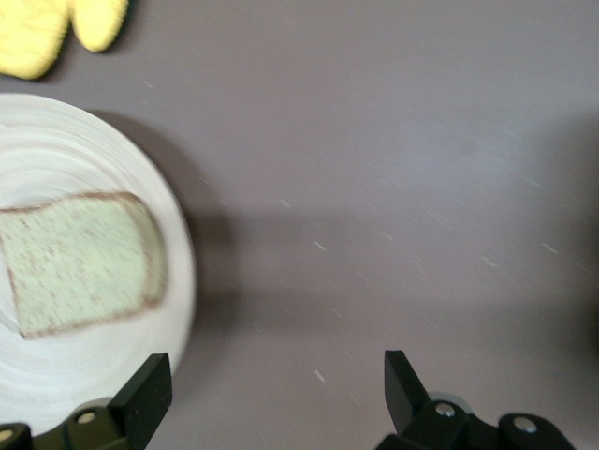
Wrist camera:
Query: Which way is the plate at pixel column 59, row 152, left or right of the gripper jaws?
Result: left
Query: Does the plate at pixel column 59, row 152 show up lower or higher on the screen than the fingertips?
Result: higher
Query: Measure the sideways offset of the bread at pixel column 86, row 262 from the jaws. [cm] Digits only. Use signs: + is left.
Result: +15.4
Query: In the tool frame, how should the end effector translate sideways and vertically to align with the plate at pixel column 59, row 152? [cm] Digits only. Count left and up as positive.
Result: (+19.6, +10.6)
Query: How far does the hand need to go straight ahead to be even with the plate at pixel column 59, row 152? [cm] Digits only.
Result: 15.9
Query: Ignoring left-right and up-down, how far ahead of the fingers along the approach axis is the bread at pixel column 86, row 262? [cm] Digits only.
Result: 11.9
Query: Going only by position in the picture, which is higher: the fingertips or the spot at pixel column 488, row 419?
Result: the fingertips
